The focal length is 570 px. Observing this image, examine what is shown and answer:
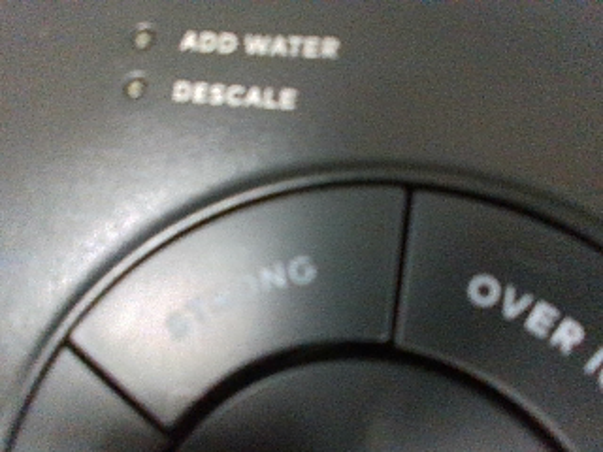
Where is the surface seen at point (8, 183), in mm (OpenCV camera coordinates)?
(-29, -4, 55)

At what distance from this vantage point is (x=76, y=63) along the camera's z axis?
0.056 meters

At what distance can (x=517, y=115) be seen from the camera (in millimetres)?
47

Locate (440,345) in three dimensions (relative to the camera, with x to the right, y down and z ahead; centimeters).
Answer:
(1.0, 0.9, 4.5)

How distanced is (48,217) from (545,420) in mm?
46

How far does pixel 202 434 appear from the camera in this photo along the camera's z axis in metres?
0.048

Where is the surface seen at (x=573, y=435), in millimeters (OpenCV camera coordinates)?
(19, 15, 42)

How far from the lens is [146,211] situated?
0.052m

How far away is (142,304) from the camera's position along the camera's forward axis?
5.0cm

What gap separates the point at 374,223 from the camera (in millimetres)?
47

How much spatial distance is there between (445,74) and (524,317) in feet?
0.068

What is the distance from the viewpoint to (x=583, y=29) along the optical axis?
0.046 m

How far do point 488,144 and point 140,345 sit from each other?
0.110 feet

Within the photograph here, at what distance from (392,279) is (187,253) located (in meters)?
0.018

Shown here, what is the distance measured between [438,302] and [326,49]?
0.078ft

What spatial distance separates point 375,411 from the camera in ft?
0.149

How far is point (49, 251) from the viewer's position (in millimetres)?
54

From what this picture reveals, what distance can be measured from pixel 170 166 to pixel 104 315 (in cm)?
1.4
